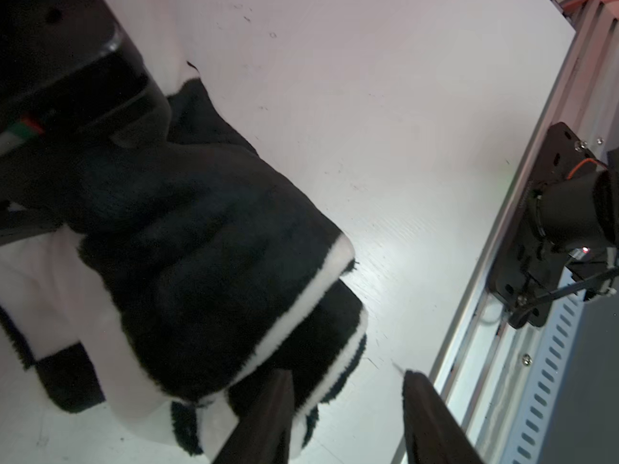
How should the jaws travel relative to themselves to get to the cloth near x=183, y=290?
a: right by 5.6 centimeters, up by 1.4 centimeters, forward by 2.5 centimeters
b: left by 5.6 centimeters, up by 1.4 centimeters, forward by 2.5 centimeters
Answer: b
